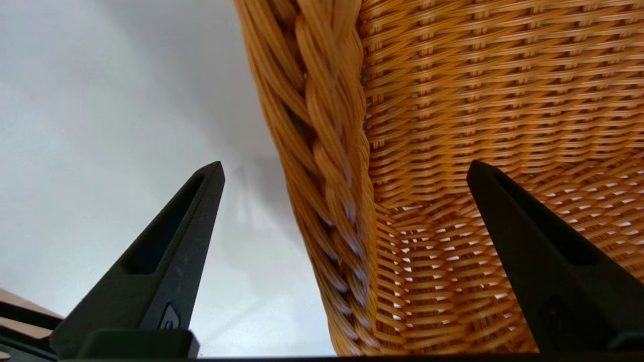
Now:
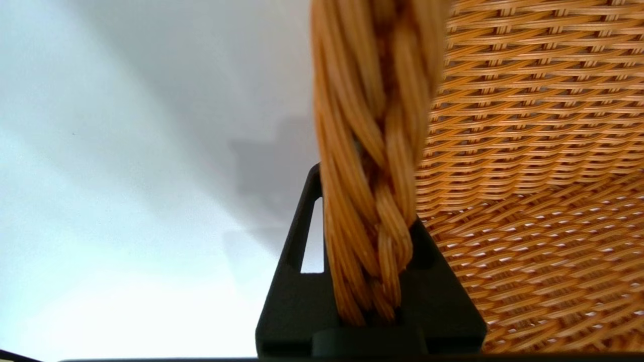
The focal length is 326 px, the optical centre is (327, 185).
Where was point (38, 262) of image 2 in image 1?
[92, 231]
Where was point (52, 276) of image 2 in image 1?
[102, 246]
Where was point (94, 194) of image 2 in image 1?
[147, 171]
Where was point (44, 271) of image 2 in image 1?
[96, 240]
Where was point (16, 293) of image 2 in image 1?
[71, 259]
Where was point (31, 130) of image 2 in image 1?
[103, 111]
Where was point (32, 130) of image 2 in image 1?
[104, 111]
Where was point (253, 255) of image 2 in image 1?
[279, 237]
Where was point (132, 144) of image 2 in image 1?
[184, 126]
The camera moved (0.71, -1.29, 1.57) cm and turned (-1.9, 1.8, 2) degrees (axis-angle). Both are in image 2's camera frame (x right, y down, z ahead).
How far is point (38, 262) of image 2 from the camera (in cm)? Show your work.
In image 1: (92, 231)
Lens distortion: small
Corrected for the turn = (92, 231) rotated by (1.9, -1.8, -2) degrees = (79, 229)
Disparity in x = 79 - 38 = 41 px
Pixels from centre = 79 - 327 = -248 px
Depth = (focal length · move right - pixels from centre · move ahead) / disparity = (326 · 0.71 - (-248) · 1.57) / 41 = (231.46 - (-389.36)) / 41 = 620.82 / 41 = 15.1 cm
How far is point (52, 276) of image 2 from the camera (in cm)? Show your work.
In image 1: (102, 246)
Lens distortion: small
Corrected for the turn = (102, 246) rotated by (1.9, -1.8, -2) degrees = (90, 244)
Disparity in x = 90 - 52 = 38 px
Pixels from centre = 90 - 327 = -237 px
Depth = (focal length · move right - pixels from centre · move ahead) / disparity = (326 · 0.71 - (-237) · 1.57) / 38 = (231.46 - (-372.09)) / 38 = 603.55 / 38 = 15.9 cm
